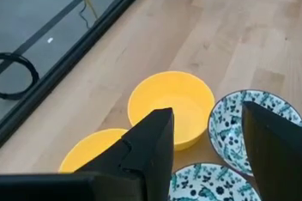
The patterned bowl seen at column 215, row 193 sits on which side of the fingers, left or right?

right

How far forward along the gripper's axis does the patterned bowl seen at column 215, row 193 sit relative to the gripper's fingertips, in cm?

13.8

